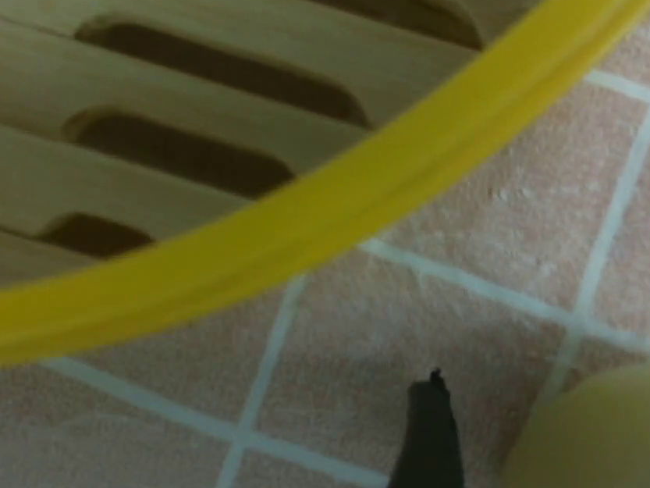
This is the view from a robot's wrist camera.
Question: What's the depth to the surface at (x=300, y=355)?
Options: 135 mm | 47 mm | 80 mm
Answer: 135 mm

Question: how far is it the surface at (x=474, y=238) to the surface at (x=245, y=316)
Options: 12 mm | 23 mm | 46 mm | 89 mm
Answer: 46 mm

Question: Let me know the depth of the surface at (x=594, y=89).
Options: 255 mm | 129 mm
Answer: 129 mm

